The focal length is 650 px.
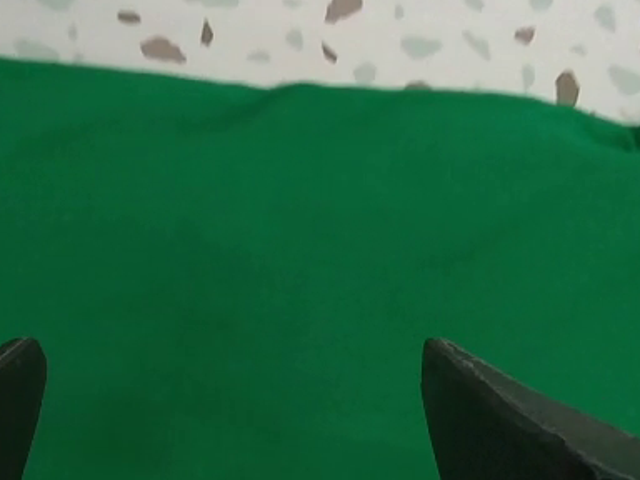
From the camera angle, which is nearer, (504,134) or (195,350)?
(195,350)

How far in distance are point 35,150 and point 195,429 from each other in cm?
13.2

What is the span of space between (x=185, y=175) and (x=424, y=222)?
0.345 feet

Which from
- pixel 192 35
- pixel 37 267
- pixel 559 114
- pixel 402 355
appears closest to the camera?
pixel 37 267

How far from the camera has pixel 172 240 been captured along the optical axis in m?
0.264

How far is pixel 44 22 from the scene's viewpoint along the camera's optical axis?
28.1 centimetres

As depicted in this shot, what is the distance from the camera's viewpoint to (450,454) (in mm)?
128

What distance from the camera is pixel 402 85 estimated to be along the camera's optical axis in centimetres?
30.7

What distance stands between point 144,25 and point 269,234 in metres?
0.113

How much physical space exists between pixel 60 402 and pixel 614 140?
27.4cm

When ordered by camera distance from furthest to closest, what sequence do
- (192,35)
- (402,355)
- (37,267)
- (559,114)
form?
(559,114) > (192,35) > (402,355) > (37,267)

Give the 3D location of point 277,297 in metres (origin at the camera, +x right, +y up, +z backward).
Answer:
(-0.018, -0.024, -0.267)

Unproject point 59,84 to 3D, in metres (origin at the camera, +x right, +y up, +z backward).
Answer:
(-0.113, 0.068, -0.273)

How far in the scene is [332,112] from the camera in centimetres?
29.4

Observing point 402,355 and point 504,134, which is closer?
point 402,355

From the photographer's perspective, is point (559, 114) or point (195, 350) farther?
point (559, 114)

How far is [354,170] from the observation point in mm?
288

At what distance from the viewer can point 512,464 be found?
0.322 ft

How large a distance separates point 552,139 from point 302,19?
13.0 centimetres

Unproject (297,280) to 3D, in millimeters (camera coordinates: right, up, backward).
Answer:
(-10, -17, -271)

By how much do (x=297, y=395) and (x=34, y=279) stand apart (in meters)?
0.115

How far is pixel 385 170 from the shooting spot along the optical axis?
0.957ft

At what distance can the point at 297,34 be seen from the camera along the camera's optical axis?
11.96 inches
